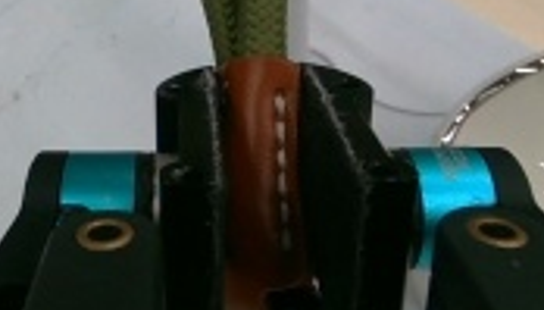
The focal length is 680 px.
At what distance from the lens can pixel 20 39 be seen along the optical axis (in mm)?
389

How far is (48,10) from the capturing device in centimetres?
39.7

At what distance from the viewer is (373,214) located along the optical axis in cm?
7.5

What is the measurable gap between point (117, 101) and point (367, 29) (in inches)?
5.66

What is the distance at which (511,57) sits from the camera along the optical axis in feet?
1.21

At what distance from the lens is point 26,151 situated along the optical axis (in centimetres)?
35.2

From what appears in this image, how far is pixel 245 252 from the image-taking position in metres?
0.09

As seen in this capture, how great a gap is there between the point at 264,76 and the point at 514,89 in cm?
18.0

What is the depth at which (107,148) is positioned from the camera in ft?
1.15

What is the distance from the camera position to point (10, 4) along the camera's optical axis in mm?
401

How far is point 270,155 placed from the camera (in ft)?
0.29

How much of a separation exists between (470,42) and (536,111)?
12.5 cm

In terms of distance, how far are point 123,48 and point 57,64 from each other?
0.128 feet

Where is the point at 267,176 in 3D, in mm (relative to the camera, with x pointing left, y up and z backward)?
(1, -3, -89)

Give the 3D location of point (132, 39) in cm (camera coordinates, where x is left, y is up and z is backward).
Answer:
(8.1, 6.7, -38.5)

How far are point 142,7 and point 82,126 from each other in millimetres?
86

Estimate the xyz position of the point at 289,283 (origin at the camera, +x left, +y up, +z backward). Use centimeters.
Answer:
(-0.2, -1.6, -8.9)

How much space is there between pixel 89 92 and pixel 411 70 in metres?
0.17
